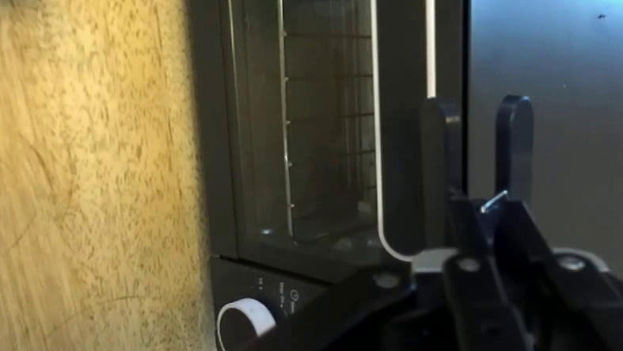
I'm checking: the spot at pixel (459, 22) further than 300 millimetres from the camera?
no
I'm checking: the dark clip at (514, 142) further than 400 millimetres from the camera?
no
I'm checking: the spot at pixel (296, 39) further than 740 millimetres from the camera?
no
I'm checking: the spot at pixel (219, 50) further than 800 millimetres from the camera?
no
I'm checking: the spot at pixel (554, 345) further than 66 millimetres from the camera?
yes
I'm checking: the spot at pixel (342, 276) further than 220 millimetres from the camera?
yes
